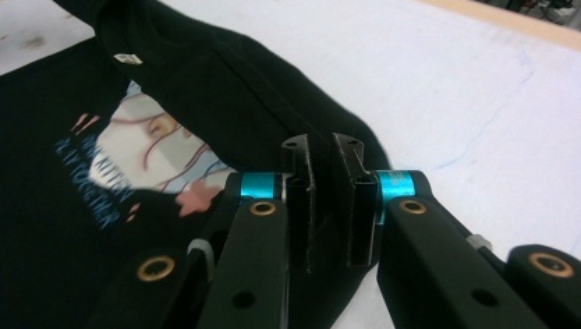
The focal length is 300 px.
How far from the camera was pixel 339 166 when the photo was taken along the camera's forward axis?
9.9cm

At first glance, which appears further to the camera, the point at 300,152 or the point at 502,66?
the point at 502,66

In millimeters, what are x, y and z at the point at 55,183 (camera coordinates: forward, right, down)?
(211, -165, 13)

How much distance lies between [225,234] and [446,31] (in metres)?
0.308

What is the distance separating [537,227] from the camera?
0.547ft

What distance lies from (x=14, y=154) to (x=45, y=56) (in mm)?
157

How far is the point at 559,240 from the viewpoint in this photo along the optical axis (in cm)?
16.2

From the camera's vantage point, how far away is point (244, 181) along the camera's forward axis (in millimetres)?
90

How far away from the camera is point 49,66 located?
0.974 feet

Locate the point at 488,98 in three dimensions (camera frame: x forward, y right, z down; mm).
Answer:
(231, 152, -51)

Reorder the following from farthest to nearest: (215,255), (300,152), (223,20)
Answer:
(223,20) → (300,152) → (215,255)

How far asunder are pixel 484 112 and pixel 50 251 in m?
0.302

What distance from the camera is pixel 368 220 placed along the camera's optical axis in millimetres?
86

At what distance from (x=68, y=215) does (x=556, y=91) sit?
35.7 cm

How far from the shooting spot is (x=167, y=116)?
0.243 m

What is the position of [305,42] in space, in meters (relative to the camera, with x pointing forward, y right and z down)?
(0.298, 0.015, -0.120)

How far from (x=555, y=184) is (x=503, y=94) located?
3.28 inches

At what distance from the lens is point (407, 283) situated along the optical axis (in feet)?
0.211

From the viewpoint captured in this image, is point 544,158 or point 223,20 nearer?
point 544,158

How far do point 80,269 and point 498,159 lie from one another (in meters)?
0.263

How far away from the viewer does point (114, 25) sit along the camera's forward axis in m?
0.227

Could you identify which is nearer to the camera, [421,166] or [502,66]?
[421,166]

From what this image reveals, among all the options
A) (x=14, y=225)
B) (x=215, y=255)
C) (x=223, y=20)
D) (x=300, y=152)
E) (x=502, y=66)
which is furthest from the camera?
(x=223, y=20)
